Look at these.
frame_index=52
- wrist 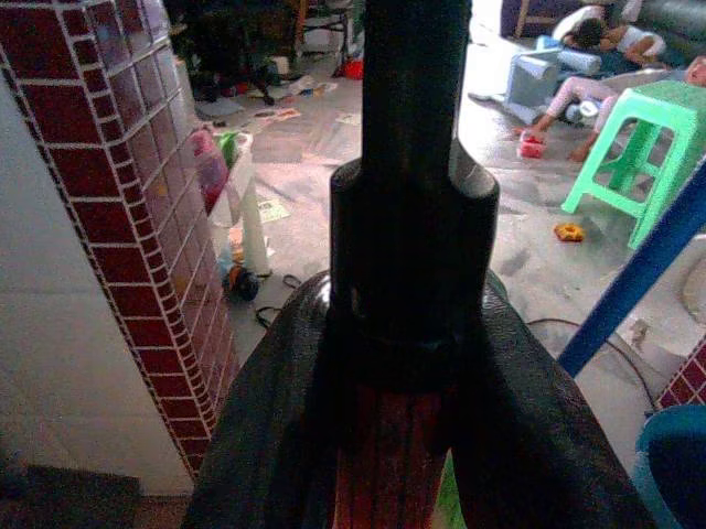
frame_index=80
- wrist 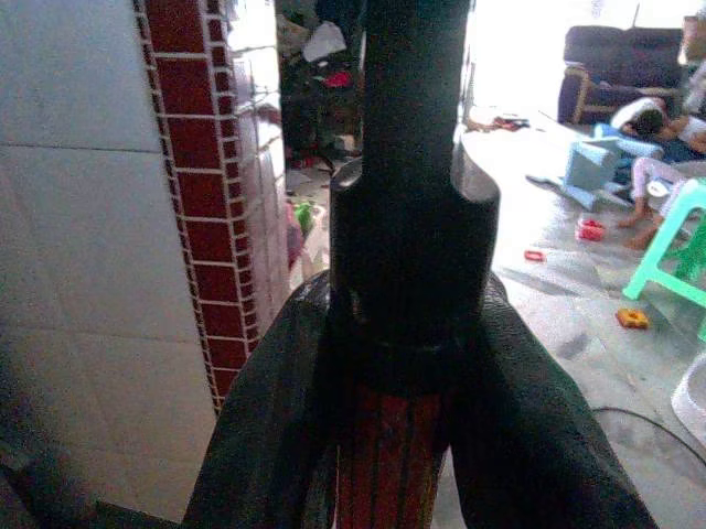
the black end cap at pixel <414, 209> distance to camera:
5.8 cm.
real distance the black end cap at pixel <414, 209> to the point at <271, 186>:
49.3 cm.
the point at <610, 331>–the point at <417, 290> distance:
148.7 cm.
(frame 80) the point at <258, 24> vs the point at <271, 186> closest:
The point at <258, 24>.
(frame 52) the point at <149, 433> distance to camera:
65.1 cm.
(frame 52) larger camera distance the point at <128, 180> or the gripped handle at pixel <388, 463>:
The point at <128, 180>.
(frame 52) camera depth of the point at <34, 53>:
32.2 cm.
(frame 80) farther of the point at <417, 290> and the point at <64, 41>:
The point at <64, 41>.
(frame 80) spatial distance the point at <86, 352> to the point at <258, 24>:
44.9 cm.
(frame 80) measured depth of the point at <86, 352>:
57.4 cm.
